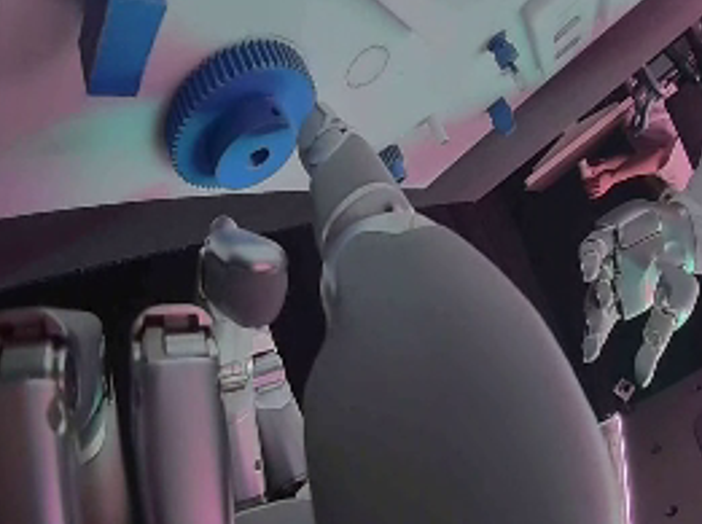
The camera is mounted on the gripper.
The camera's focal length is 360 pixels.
- If a robot cleared objects in order of distance from the camera, nearest first, would the gear be cleared before the blue block at (117, 6)?
- no
- When pixel columns are numbered from the left, which object has the smaller column index, the gear or the blue block at (117, 6)?
- the blue block
- Moving the blue block at (117, 6) away from the photo's centre by pulling: which side is the puller on, left or right?
- left
